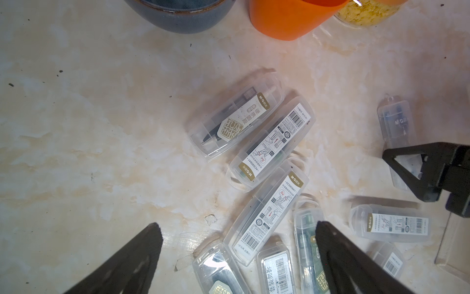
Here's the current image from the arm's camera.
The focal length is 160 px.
How far must the end effector move forward until its tips are level with the barcode label seen at (279, 285)? Reply in plain English.
Only counting the approach direction, the barcode label seen at (279, 285) is forward of the fingertip plane by 4.4 centimetres.

Distance of the case seen at (226, 126) from the gripper fingertips? Reply in plain English.
The gap between the jaw tips and the case seen at (226, 126) is about 11.9 centimetres.

Is the blue bowl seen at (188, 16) leftwards compared to the claw? Reply YES or NO.
YES

Please say if the barcode label seen at (279, 285) is on the left or right of the tool. Reply in plain English.
The side of the gripper that the barcode label seen at (279, 285) is on is the right.

For a straight-on approach to the orange cup, what lateral and vertical repositioning does the gripper need first? Reply in plain English.
The end effector points straight at the orange cup after shifting 5.2 centimetres to the right and 11.7 centimetres up.

Along the gripper's pointing direction, how far is the fingertip plane from the orange cup? Reply in plain English.
The approach depth from the fingertips to the orange cup is about 15.3 centimetres.

Distance the end effector must still advance to draw even with the blue bowl? Reply in plain English.
Along the tool axis, the blue bowl sits beyond the tool tip by 11.3 centimetres.

